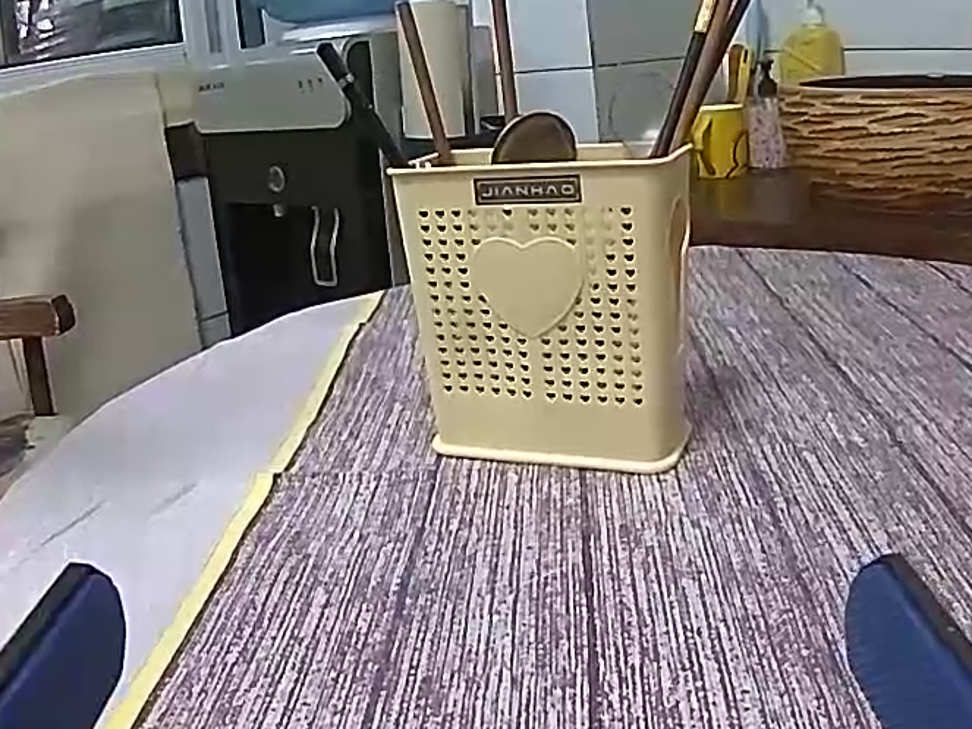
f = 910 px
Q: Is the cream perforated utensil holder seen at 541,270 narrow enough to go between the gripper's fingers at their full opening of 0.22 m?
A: yes
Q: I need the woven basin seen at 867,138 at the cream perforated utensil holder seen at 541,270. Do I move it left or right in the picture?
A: left
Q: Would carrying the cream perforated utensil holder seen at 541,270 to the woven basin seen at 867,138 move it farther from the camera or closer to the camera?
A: farther
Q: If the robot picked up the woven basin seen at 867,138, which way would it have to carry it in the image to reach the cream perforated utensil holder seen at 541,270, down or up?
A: down
